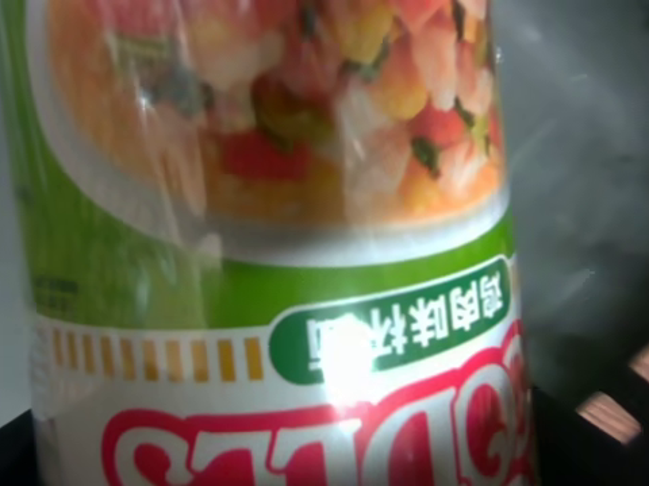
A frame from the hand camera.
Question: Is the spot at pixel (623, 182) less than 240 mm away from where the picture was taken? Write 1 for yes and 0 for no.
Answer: 1

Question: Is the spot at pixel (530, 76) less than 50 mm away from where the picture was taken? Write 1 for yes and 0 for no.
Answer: 0

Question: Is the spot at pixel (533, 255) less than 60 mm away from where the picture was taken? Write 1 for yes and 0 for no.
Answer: 0

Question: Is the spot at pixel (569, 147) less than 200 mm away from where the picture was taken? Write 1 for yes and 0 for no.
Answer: 1

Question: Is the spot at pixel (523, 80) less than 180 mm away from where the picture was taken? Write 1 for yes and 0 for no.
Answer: 1

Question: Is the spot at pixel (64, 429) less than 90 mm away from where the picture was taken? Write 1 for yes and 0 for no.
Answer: 1

